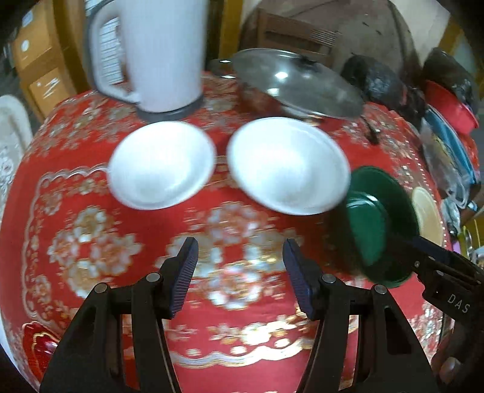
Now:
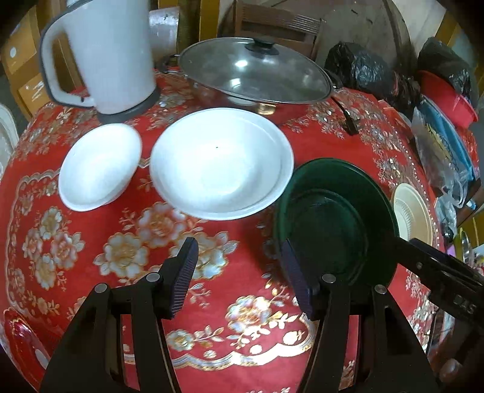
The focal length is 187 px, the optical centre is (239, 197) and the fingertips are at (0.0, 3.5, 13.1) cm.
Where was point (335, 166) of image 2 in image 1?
[372, 172]
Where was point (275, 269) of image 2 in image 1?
[333, 264]
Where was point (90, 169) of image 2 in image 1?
[148, 166]
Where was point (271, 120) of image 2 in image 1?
[323, 131]
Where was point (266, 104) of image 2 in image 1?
[315, 116]
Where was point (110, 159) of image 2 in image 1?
[172, 157]
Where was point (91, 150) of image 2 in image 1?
[148, 147]
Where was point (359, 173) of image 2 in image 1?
[389, 178]
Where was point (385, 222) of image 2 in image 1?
[409, 220]
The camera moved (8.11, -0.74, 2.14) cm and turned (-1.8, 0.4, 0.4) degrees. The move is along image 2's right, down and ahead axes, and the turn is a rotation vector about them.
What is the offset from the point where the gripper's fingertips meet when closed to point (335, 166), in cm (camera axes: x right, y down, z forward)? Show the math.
Match in image 1: (372, 172)
Lens distortion: too large to triangulate
Estimated depth ≈ 20.3 cm
Right of the camera ≈ 11.5 cm
Down from the camera ≈ -3.8 cm
Offset = (right, down, depth) − fingertips = (11.5, -3.8, 20.3) − (0.0, 3.5, 13.1) = (11.5, -7.3, 7.2) cm
Would closing now pinch that exact spot? no
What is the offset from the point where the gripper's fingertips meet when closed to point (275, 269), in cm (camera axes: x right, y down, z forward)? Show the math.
Match in image 1: (333, 264)
Lens distortion: too large to triangulate
Estimated depth ≈ 19.8 cm
Right of the camera ≈ 4.0 cm
Down from the camera ≈ 8.1 cm
Offset = (right, down, depth) − fingertips = (4.0, 8.1, 19.8) − (0.0, 3.5, 13.1) = (4.0, 4.6, 6.7) cm
Would closing now pinch that exact spot? no
